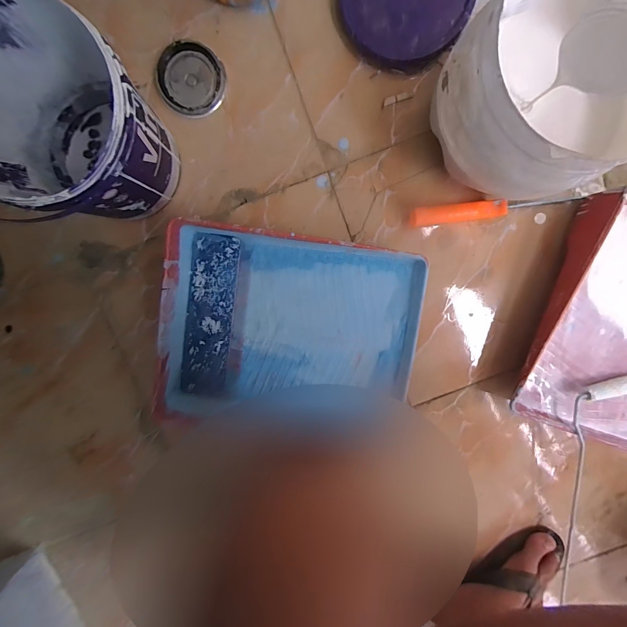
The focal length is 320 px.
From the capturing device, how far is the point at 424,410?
53.8 cm

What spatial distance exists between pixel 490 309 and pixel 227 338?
0.432 meters

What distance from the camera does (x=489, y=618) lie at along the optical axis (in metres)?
0.280

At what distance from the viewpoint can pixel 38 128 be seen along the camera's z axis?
41.3 cm

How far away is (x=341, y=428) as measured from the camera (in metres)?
0.478

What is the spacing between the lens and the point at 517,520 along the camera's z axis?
576 mm

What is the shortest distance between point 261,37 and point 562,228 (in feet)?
1.766

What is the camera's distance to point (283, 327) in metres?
0.491

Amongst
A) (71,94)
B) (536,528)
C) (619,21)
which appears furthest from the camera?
(536,528)

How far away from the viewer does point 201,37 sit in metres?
0.449

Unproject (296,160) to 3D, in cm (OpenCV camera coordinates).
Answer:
(-2.6, -23.3, 48.3)

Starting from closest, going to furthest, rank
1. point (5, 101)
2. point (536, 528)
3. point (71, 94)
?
point (5, 101)
point (71, 94)
point (536, 528)

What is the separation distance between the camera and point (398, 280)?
0.476m

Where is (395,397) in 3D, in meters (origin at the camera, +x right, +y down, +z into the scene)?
(0.126, 0.128, 0.490)

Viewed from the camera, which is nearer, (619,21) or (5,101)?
(619,21)

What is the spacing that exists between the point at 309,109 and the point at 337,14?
0.415 ft

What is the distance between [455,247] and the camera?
1.674ft

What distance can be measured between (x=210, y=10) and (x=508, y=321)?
0.646 meters

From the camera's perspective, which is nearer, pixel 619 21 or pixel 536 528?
pixel 619 21

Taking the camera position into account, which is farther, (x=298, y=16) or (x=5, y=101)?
(x=298, y=16)

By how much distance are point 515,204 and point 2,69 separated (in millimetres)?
675

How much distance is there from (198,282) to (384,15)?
45.9 cm

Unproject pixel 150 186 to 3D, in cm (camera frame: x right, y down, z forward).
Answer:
(-20.7, -16.1, 40.4)
